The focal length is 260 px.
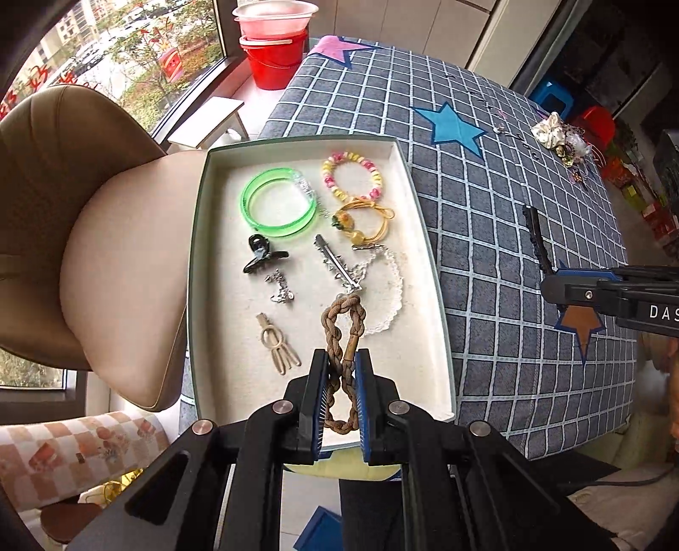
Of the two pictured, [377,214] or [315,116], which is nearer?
[377,214]

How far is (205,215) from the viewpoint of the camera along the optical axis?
0.227m

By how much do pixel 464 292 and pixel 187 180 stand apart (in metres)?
0.481

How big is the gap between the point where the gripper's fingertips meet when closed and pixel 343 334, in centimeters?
9.6

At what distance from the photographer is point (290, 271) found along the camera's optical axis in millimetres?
235

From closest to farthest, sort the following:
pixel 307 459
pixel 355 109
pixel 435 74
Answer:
pixel 307 459, pixel 355 109, pixel 435 74

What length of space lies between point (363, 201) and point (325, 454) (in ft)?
0.793

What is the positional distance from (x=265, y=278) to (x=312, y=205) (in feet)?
0.269

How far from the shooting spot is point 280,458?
0.207ft

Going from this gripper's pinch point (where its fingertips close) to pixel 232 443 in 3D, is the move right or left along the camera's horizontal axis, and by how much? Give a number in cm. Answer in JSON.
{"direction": "left", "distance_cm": 3.4}

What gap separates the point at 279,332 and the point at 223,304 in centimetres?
6.1

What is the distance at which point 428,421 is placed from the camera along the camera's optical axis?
72 mm

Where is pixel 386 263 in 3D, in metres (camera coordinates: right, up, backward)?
(0.042, 0.025, -0.247)

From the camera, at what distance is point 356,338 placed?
0.124 metres

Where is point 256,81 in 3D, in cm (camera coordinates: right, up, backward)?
(-46.1, 111.9, -101.6)

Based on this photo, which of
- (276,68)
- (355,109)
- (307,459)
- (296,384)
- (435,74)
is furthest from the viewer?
(276,68)

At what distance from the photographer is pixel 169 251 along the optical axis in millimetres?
354

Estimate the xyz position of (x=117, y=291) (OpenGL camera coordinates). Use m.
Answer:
(-0.390, -0.004, -0.329)

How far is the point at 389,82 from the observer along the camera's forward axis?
0.338 m

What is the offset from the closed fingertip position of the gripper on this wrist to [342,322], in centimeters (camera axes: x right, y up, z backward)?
(0.0, 0.6, -9.8)

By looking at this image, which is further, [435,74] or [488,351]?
[435,74]

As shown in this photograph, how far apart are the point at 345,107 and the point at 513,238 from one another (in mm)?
289

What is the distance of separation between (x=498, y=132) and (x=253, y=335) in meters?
0.481

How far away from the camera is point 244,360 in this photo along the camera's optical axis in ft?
0.698

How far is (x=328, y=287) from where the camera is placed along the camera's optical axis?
23.5 cm

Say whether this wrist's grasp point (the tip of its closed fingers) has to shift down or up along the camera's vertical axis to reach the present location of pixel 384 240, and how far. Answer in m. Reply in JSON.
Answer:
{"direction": "up", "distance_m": 0.083}

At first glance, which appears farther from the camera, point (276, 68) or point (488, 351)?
point (276, 68)
